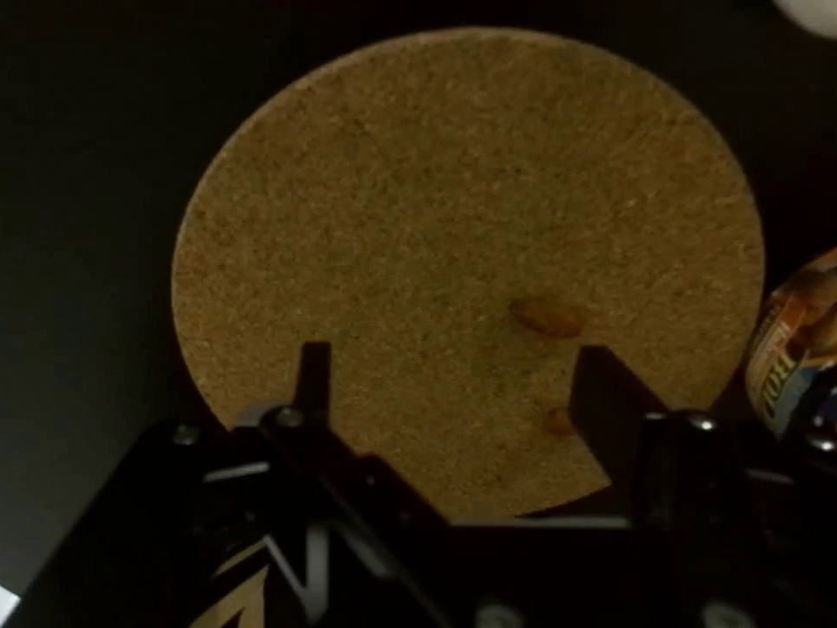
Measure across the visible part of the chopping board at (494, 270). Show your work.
Physical size ≈ 17.0 cm
Edge pixels: (217, 156), (734, 370)
Size in the image = √((734 − 217)² + (370 − 156)²) = 560 px
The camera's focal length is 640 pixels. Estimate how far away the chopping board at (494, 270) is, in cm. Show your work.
Depth = focal length × physical size ÷ size in the image = 640 × 17.0 ÷ 560 = 19.4 cm
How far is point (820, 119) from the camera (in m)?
0.165
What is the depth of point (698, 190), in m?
0.169
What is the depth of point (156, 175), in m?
0.186
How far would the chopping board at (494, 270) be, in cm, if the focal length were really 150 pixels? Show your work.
Depth = focal length × physical size ÷ size in the image = 150 × 17.0 ÷ 560 = 4.6 cm
